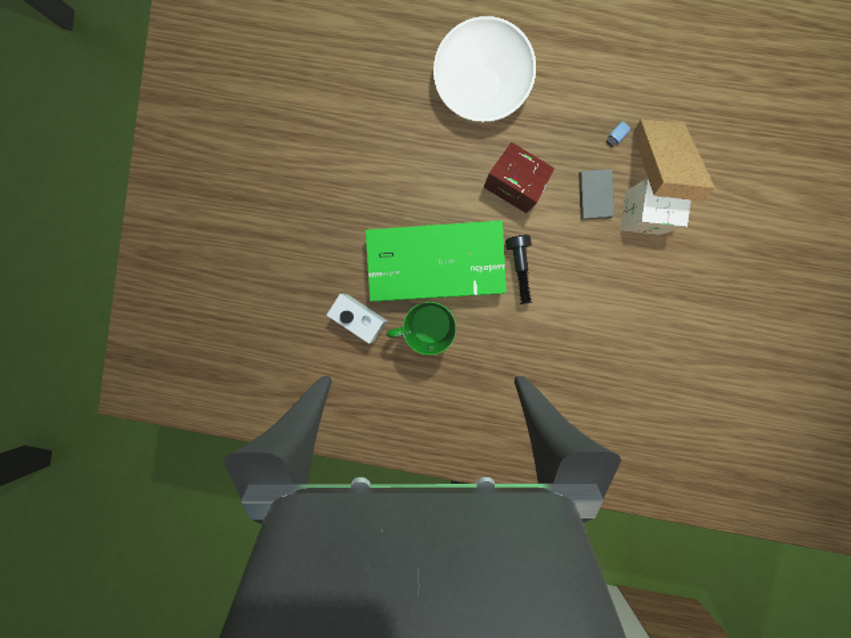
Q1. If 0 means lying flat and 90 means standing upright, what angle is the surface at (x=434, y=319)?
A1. about 0°

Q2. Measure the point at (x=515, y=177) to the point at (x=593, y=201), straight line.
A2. about 0.13 metres

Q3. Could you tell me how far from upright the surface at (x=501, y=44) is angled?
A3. about 53°

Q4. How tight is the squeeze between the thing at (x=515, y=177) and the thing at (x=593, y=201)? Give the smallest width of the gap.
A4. about 0.04 metres

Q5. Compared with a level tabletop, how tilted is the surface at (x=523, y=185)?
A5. about 35°

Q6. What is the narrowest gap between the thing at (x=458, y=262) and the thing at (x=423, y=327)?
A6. about 0.01 metres

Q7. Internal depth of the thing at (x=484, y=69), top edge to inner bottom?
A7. about 0.04 metres

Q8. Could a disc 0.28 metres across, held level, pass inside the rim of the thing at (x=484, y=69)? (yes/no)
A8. no

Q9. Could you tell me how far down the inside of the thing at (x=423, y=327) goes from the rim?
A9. about 0.09 metres

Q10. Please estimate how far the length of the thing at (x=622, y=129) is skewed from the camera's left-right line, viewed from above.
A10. about 48°

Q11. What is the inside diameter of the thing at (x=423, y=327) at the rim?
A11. about 0.07 metres

